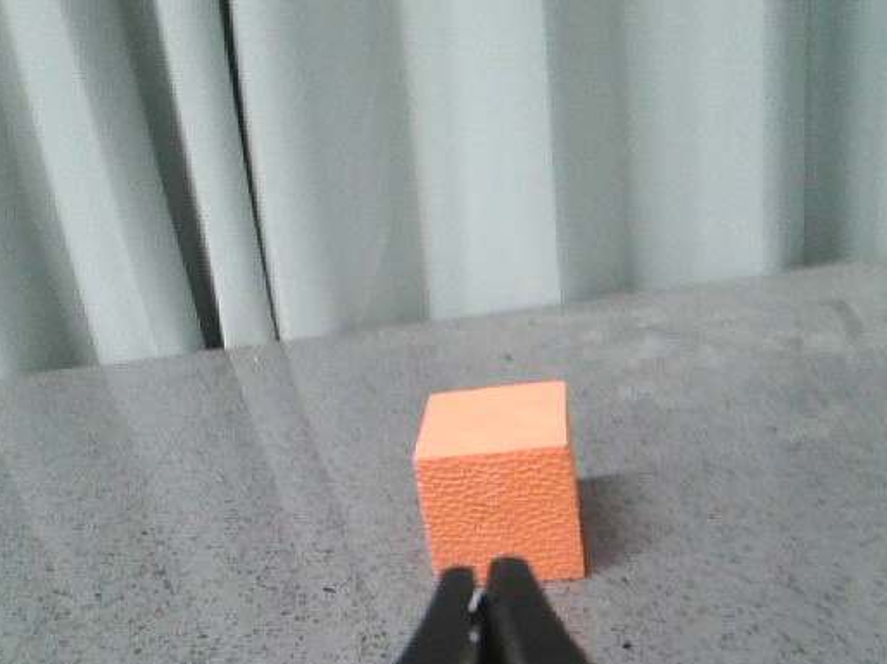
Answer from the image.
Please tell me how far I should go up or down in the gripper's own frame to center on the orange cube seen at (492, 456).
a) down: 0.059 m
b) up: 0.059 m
a

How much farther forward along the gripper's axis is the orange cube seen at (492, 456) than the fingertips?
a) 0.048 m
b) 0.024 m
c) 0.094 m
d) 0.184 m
d

